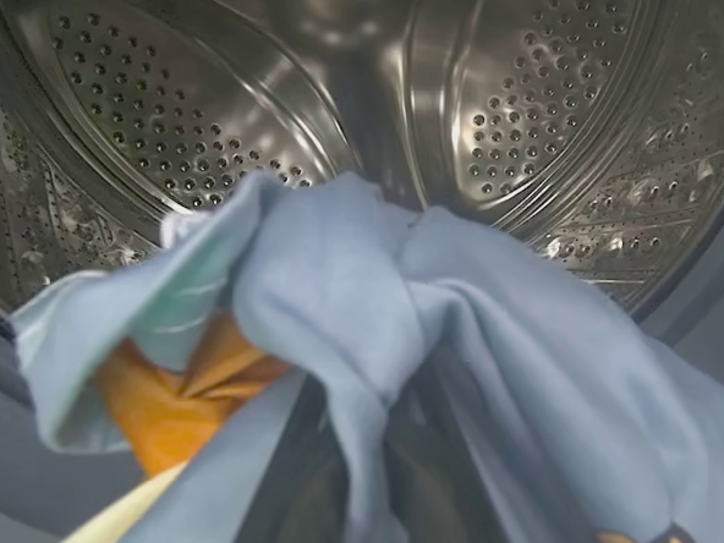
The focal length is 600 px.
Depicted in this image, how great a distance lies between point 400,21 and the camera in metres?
0.39

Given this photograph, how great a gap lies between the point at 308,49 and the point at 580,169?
0.24 m

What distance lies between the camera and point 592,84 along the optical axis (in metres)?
0.46

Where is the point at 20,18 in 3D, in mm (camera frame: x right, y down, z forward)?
(-240, -177, 417)

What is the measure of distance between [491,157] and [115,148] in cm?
29.8

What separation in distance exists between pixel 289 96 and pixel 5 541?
0.32 m

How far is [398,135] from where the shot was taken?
0.44m

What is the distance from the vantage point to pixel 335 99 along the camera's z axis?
1.404 feet

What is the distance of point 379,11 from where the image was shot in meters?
0.39

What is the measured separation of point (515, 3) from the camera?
407 mm

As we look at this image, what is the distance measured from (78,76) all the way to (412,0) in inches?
9.81

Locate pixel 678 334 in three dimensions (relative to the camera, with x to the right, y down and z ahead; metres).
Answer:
(0.113, 0.023, 0.212)

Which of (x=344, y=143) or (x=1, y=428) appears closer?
(x=1, y=428)

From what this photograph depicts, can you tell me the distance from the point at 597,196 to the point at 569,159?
44 mm

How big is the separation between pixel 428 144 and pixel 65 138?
0.28 m

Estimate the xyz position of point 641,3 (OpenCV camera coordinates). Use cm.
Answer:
(20.3, -19.5, 41.9)

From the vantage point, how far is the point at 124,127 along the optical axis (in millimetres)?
463

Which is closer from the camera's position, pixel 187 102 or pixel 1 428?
pixel 1 428

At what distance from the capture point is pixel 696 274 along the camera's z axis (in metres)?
0.21

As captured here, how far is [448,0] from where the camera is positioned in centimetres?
39.1
